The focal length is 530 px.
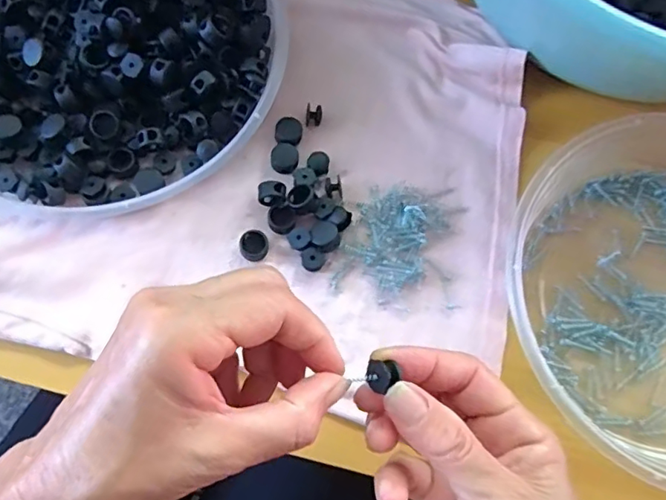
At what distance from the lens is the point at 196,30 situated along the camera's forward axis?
0.307 m

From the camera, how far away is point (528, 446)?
0.736 ft

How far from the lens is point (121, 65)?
30.1 cm

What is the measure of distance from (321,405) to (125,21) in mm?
243

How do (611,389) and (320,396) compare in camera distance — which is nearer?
(320,396)

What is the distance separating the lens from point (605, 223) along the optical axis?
345mm

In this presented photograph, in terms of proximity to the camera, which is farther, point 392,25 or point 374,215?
point 392,25

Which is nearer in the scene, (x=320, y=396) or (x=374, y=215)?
(x=320, y=396)

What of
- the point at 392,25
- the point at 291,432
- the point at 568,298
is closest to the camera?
the point at 291,432

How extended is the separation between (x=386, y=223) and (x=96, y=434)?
0.204 meters

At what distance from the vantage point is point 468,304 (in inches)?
12.69

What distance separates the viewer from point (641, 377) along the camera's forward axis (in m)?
0.320

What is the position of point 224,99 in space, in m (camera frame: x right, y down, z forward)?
(-0.065, -0.089, 0.313)

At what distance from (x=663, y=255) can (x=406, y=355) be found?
0.694 ft

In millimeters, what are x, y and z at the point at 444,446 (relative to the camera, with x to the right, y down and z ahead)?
(41, 74, 204)

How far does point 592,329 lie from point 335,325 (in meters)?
0.147

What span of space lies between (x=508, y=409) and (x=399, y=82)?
0.218 meters

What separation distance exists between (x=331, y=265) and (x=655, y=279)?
0.638ft

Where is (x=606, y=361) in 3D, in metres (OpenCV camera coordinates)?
(0.156, 0.064, 0.322)

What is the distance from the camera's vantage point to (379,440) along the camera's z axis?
0.212 meters

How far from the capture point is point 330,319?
0.313 m

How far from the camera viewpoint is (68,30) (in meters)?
0.307

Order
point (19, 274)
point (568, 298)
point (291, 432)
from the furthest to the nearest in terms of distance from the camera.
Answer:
point (568, 298) > point (19, 274) > point (291, 432)
